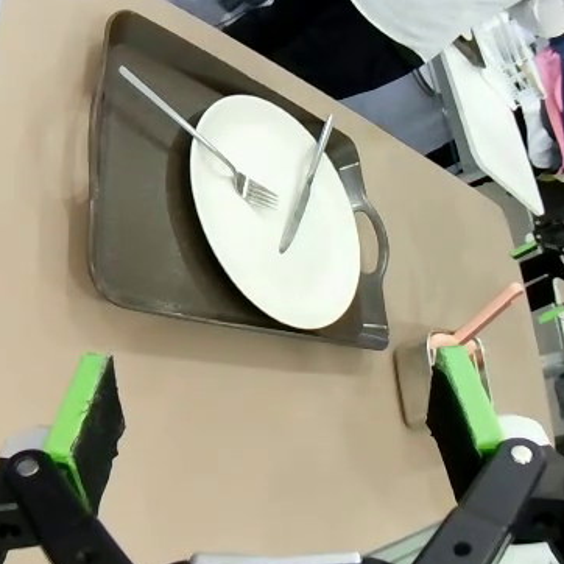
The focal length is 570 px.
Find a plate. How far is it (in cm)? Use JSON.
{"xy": [304, 285], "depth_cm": 56.8}
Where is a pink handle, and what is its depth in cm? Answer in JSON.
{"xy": [514, 289], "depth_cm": 66.0}
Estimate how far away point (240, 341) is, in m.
0.499
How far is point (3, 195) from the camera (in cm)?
37.7
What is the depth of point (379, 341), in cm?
62.8
